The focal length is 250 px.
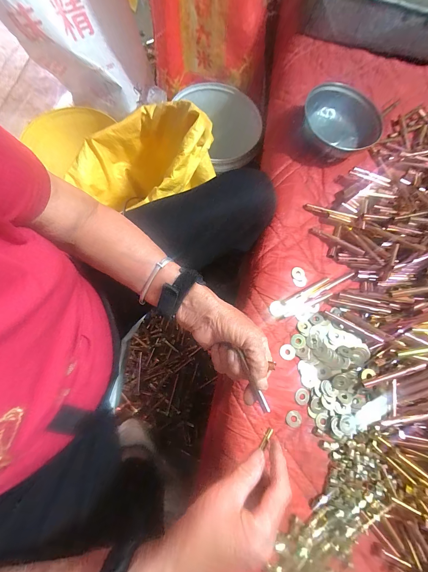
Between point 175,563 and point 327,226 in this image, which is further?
point 327,226

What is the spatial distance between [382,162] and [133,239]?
48.9 cm

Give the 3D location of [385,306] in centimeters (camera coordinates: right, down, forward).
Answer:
(26.4, 3.1, 39.0)

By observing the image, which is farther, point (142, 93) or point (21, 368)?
point (142, 93)

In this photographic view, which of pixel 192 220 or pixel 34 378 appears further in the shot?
pixel 192 220

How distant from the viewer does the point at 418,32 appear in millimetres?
496

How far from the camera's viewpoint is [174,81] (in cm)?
76.7

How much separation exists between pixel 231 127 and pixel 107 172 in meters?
0.47

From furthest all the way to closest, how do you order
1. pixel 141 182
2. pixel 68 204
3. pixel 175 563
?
pixel 141 182, pixel 68 204, pixel 175 563

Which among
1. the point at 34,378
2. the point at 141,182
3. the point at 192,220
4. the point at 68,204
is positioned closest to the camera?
the point at 34,378

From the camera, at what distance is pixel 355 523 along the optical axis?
321mm

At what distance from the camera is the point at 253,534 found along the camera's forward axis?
21.1cm

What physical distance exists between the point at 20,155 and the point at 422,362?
534 millimetres

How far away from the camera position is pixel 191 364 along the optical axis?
2.306ft

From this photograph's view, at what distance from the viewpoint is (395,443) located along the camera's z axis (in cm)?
35.3

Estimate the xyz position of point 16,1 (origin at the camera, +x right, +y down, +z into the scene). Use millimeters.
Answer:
(-472, -678, 608)

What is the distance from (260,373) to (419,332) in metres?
0.27

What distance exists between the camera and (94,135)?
1.834 feet

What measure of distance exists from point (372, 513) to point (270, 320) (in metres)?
0.28

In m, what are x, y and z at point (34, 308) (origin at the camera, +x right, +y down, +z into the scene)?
(-0.163, 0.020, 0.230)

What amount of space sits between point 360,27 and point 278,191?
0.41m

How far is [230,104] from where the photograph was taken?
78.9 cm

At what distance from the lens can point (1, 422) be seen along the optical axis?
0.21m
